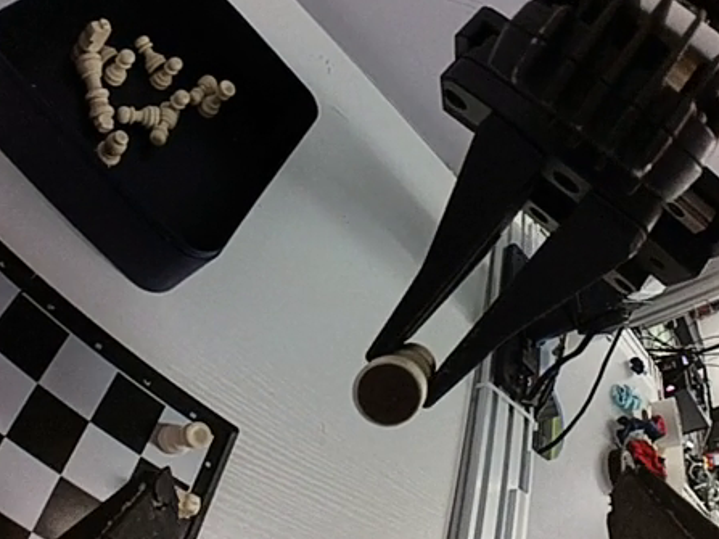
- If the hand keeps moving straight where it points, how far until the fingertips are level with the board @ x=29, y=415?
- About 0.083 m along the axis.
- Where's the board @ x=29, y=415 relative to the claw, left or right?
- Left!
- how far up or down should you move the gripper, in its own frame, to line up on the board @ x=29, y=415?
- Move the gripper 0.079 m down.
